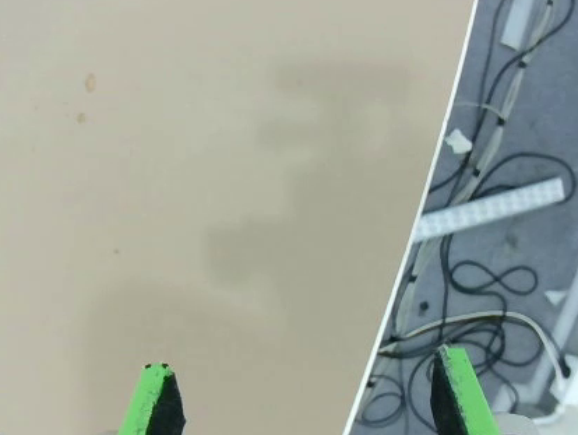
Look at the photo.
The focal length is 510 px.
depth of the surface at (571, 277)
138.6 cm.
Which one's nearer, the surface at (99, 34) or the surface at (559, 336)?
The surface at (99, 34).
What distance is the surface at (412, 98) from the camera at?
31.7 cm.
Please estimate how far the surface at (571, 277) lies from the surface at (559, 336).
20.0 cm.
